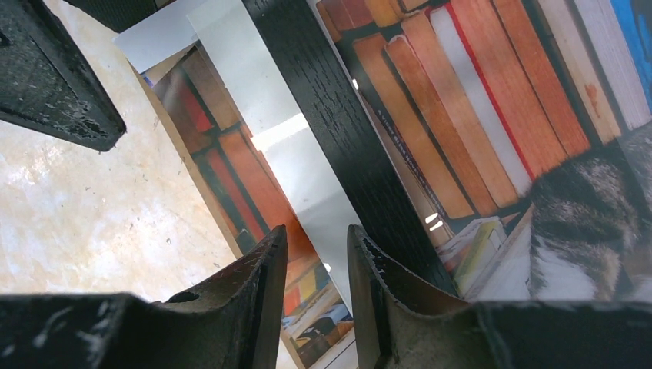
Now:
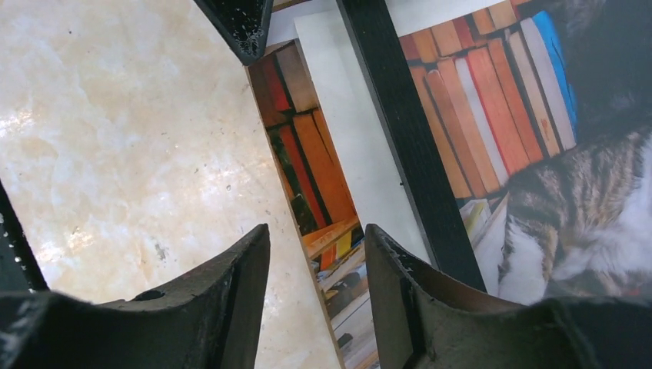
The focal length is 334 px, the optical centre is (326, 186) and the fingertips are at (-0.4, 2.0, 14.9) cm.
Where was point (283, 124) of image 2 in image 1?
[209, 148]
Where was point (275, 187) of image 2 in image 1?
[217, 236]
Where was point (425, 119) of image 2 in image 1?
[387, 113]
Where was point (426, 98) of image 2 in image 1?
[390, 80]
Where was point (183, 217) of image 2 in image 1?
[132, 276]
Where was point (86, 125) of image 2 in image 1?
[14, 189]
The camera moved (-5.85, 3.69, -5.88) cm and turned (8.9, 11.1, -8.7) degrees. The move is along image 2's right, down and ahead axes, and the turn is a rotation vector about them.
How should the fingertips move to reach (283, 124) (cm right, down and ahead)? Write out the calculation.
Same point in image 1: (209, 148)
Lens distortion: small
Without the rotation = (209, 148) rotated by (-8.9, -11.1, 8.7) degrees = (136, 175)
Parallax in x = 136 - 283 = -147 px
Pixels from centre = 136 - 326 = -190 px
Depth = (focal length · move right - pixels from centre · move ahead) / parallax = (334 · (-5.85) - (-190) · (-5.88)) / (-147) = (-1953.9 - 1117.2) / (-147) = -3071.1 / (-147) = 20.9 cm
Right of the camera = (x - centre x) · depth / focal length = (283 - 326) · 20.9 / 334 = -2.7 cm
Down from the camera = (y - centre y) · depth / focal length = (124 - 186) · 20.9 / 334 = -3.9 cm
From the fingertips = (right, down, depth) - fingertips = (-2.7, -3.9, 20.9) - (-0.4, 2.0, 14.9) = (-2.3, -5.9, 6.0) cm
If I closed now, would that point be between the fingertips? no
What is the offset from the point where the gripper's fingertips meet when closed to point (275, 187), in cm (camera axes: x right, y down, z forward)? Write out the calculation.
Same point in image 1: (217, 236)
Lens distortion: small
Without the rotation = (217, 236) rotated by (-8.9, -11.1, 8.7) degrees = (123, 273)
Parallax in x = 123 - 275 = -152 px
Pixels from centre = 123 - 326 = -203 px
Depth = (focal length · move right - pixels from centre · move ahead) / parallax = (334 · (-5.85) - (-203) · (-5.88)) / (-152) = (-1953.9 - 1193.64) / (-152) = -3147.54 / (-152) = 20.7 cm
Right of the camera = (x - centre x) · depth / focal length = (275 - 326) · 20.7 / 334 = -3.2 cm
Down from the camera = (y - centre y) · depth / focal length = (187 - 186) · 20.7 / 334 = 0.1 cm
From the fingertips = (right, down, depth) - fingertips = (-3.2, 0.1, 20.7) - (-0.4, 2.0, 14.9) = (-2.8, -1.9, 5.8) cm
If I closed now, would that point be between the fingertips? no
